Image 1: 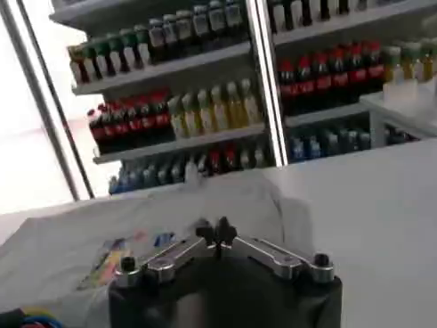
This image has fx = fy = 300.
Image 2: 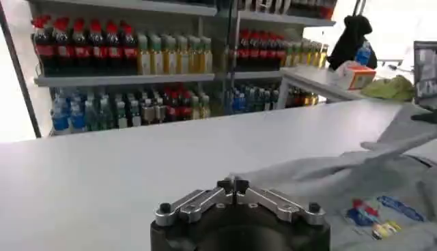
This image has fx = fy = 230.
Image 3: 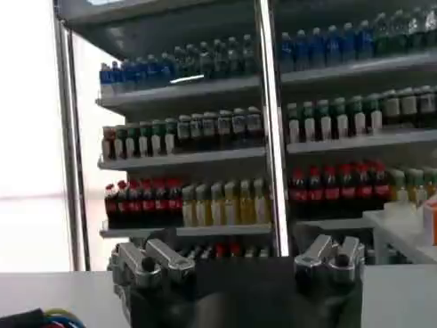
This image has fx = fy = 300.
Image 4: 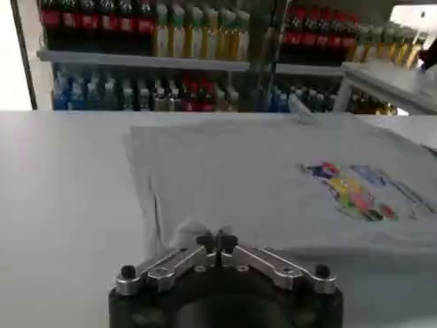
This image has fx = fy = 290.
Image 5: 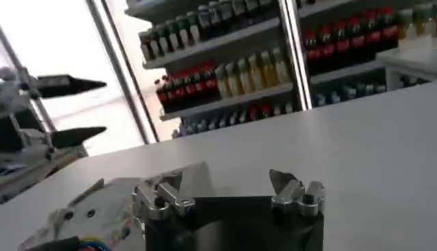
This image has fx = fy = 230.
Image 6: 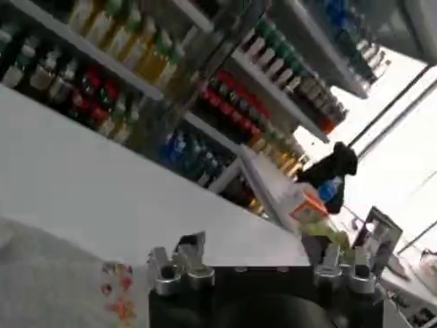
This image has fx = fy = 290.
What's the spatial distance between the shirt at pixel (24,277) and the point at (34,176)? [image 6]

Roughly 14 cm.

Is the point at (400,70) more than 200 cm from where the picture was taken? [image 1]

no

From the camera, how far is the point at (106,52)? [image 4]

Looks like 116 cm.

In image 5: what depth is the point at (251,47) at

Approximately 158 cm.

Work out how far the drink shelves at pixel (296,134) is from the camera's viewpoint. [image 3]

It's 136 cm away.

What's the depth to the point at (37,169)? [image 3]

The camera is 242 cm from the point at (37,169).

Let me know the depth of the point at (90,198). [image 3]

228 cm.

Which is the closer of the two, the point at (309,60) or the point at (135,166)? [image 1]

That would be the point at (309,60).

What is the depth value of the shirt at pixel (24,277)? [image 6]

Approximately 27 cm.

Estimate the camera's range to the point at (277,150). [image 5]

Maybe 43 cm.

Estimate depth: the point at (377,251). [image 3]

That's 109 cm.

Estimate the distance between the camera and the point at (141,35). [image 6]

Approximately 118 cm.

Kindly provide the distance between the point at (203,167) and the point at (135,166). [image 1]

About 50 cm.

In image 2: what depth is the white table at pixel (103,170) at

Roughly 38 cm from the viewpoint.

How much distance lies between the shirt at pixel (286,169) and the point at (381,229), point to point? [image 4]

Straight line: 16 cm.

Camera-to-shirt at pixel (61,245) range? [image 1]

52 cm from the camera.

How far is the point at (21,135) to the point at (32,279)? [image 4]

About 29 cm apart.

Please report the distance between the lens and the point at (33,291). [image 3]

Close to 63 cm.

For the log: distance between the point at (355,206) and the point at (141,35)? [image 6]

I'd say 273 cm.

